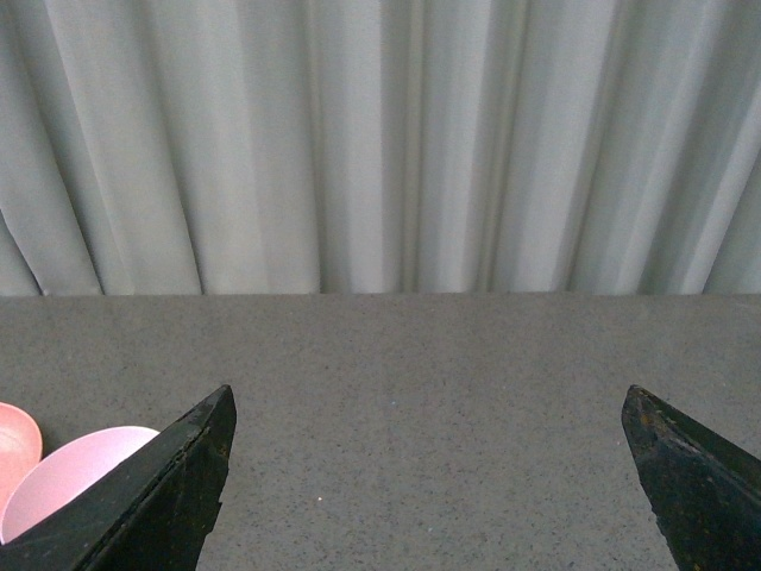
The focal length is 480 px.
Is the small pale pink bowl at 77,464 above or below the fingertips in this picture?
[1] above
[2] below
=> 2
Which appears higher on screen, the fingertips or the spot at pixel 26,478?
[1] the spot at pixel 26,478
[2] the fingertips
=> 2
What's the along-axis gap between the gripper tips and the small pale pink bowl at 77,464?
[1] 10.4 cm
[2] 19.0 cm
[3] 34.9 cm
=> 2
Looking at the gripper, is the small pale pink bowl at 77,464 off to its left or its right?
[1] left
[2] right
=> 1
